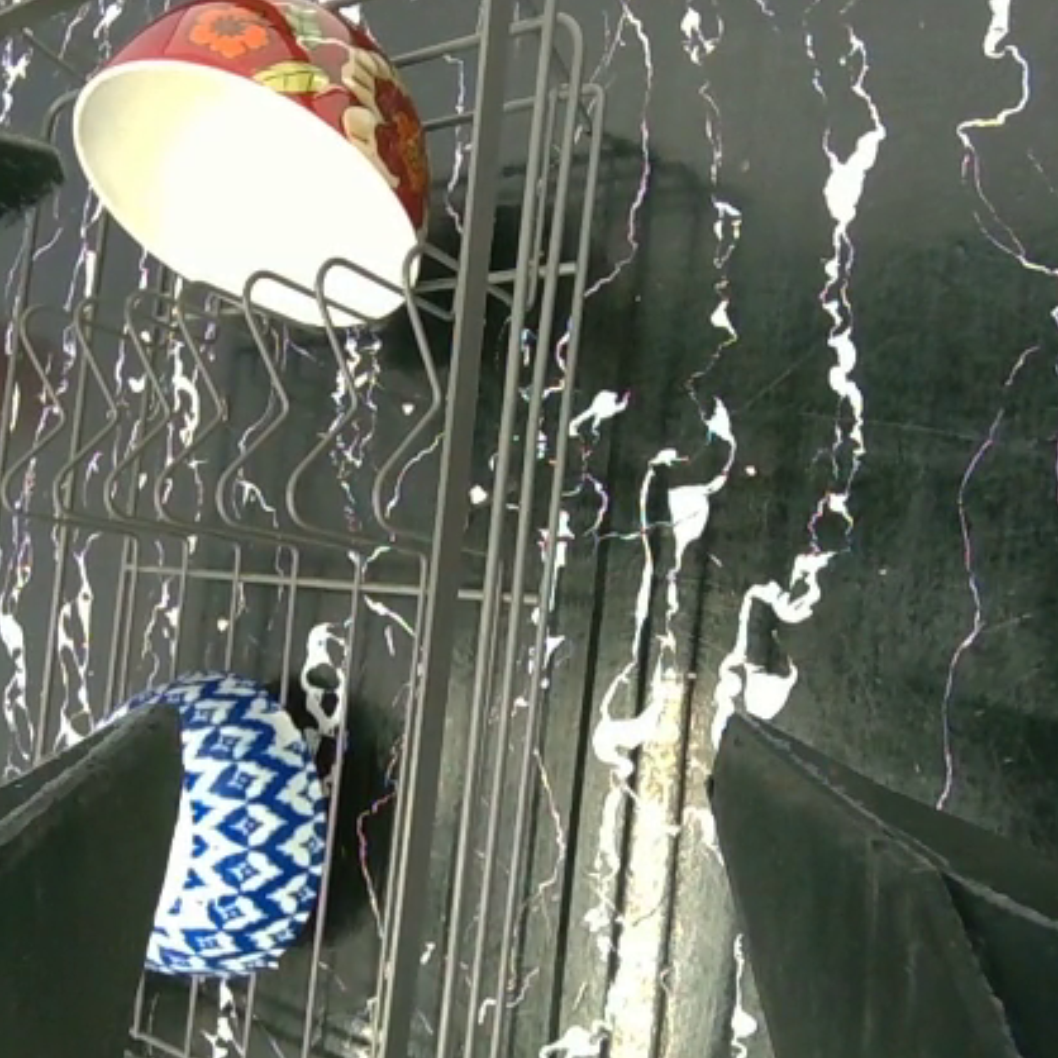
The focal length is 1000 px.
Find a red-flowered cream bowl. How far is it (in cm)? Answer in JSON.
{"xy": [249, 137], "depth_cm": 28.7}
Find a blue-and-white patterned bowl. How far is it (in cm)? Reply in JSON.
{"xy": [249, 839], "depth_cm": 34.0}
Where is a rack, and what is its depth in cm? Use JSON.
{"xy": [317, 515], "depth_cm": 40.2}
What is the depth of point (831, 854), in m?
0.100
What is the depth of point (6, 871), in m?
0.092
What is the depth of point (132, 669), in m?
0.458
